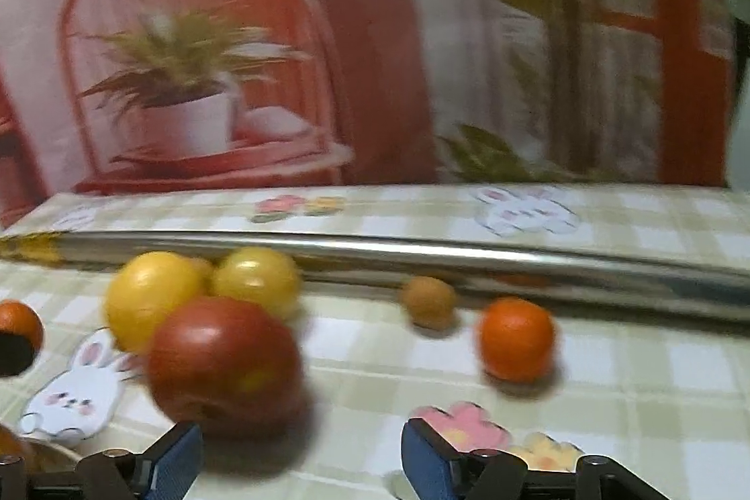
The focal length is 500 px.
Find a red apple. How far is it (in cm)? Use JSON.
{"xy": [225, 366], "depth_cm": 20.9}
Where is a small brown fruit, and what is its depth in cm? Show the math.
Pixel: (430, 301)
Endpoints: (399, 294), (456, 314)
Apparent size = √((456 - 399)² + (314 - 294)²) = 60 px
Real size ≈ 3.4 cm
Distance from the camera = focal length × real size / apparent size = 500 × 3.4 / 60 = 28.3 cm
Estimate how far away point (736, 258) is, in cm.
25.9
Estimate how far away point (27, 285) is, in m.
0.447
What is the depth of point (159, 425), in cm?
26.3
